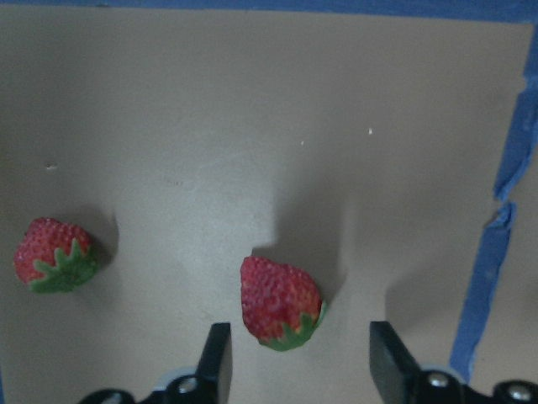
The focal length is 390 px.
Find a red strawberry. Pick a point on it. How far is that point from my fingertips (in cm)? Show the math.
Where the fingertips would meet: at (299, 343), depth ≈ 16.0 cm
Red strawberry: at (282, 306), depth ≈ 14.7 cm
Ahead = object depth − fingertip depth = 14.7 − 16.0 = -1.3 cm
Right of the fingertips ≈ -0.7 cm
Down from the fingertips ≈ -1.9 cm
Distance = √(ahead² + right² + down²) = √((-1.3)² + (-0.7)² + (-1.9)²) = 2.4 cm
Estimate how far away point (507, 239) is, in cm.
14.1
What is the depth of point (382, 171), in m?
0.145
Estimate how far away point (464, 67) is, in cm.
13.0
